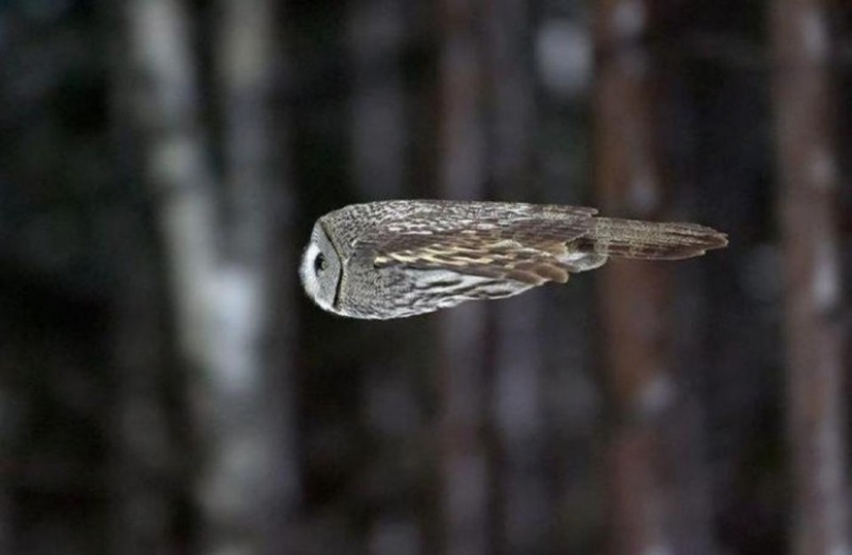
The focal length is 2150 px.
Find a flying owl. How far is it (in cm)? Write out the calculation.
Position in the image: (470, 253)
Opposite edges: (300, 268), (724, 234)
Size in the image = sqrt((724 - 300)^2 + (268 - 234)^2) = 425 px
Actual size: about 65.0 cm
Depth = focal length * actual size / size in the image = 2150 * 65.0 / 425 = 328.8 cm
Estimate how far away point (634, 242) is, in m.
3.183
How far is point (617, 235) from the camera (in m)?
3.195
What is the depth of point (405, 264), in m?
3.343
